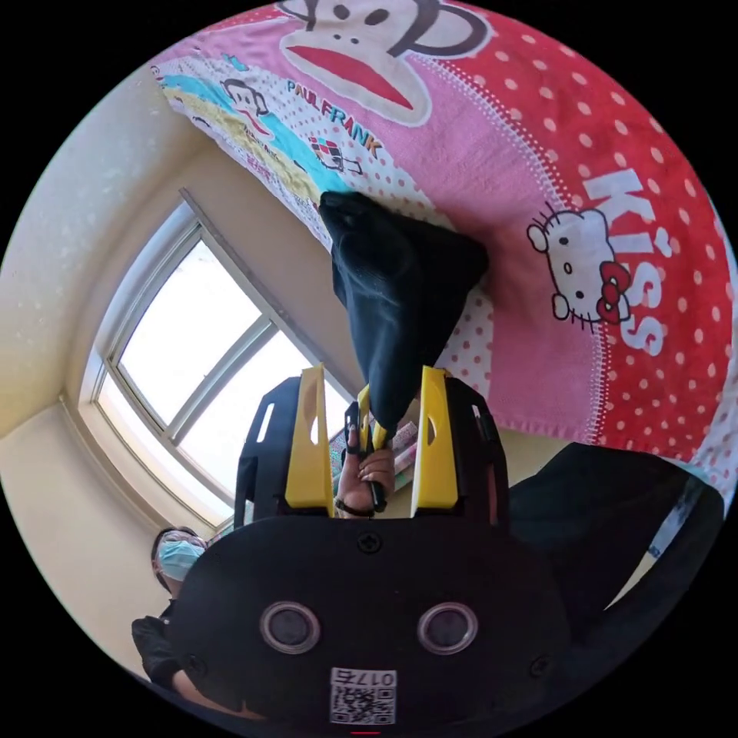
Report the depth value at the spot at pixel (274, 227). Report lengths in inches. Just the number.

30.6

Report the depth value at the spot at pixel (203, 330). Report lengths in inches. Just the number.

40.6

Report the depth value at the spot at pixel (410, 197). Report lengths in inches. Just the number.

6.9

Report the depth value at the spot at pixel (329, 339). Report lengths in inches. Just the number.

38.5

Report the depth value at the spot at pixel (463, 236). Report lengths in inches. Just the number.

6.5

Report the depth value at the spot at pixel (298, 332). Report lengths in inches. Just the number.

38.0

